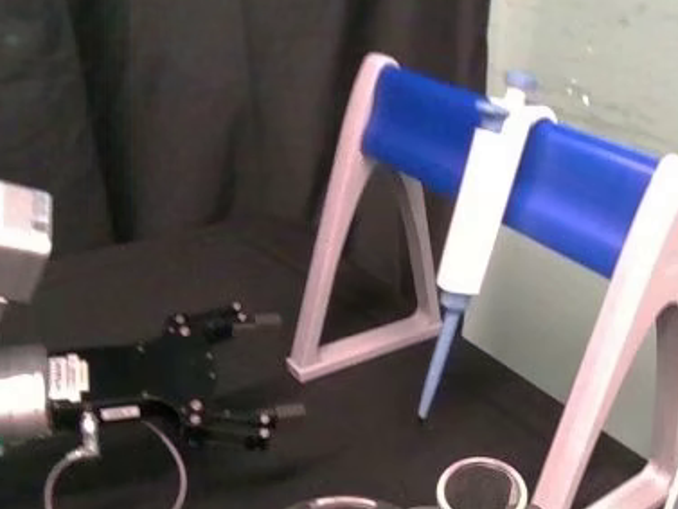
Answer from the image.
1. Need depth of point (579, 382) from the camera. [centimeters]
39.2 centimeters
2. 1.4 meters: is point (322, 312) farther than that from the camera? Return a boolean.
false
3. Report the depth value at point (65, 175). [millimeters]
814 millimeters
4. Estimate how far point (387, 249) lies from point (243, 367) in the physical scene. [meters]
0.440 meters
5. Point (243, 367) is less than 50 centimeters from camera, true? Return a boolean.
false
